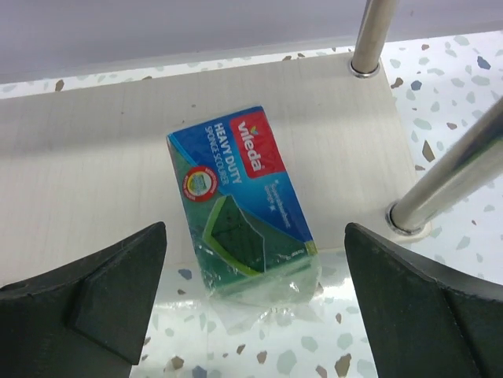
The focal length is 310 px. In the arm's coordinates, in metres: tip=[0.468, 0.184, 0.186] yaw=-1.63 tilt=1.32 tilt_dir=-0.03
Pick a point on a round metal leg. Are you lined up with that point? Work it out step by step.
Round metal leg: pixel (440, 181)
Going straight down, the gripper lands at: (262, 251)
Offset right in the image ≈ 0.100 m
Offset up in the image ≈ 0.030 m
Image right, in the arm's axes = (cos(yaw), sin(yaw)) = (cos(-1.63), sin(-1.63)) = (-0.059, -0.998)
Image up, in the arm's axes = (-sin(yaw), cos(yaw)) = (0.998, -0.059)
Move = offset right × image right + offset up × image up = 0.100 × (-0.059, -0.998) + 0.030 × (0.998, -0.059) = (0.024, -0.102) m
Goal = tip + move = (0.468, 0.184) + (0.024, -0.102) = (0.492, 0.082) m
Length of the move = √(0.024² + (-0.102)²) = 0.105 m
Lined up (within 0.02 m)? 0.105 ≥ 0.02, so no
